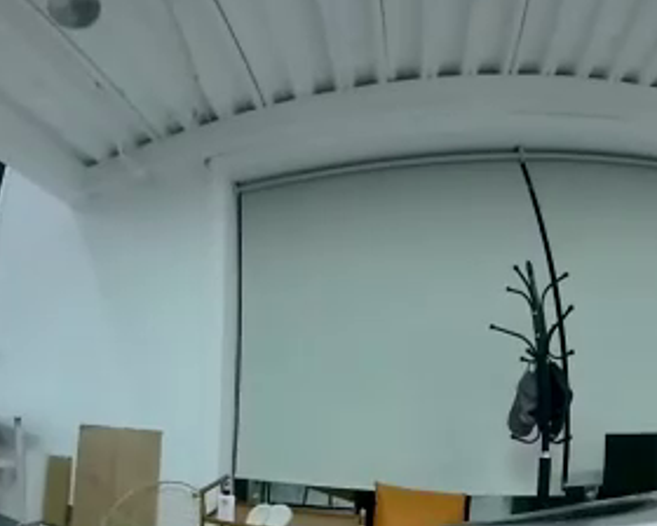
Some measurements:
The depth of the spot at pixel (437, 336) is 6.4 ft.
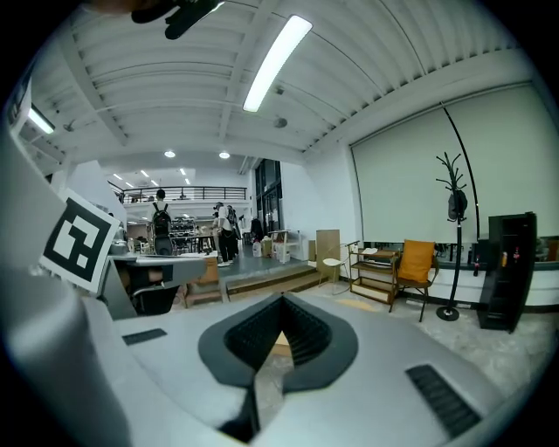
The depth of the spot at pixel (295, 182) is 11.6 ft.
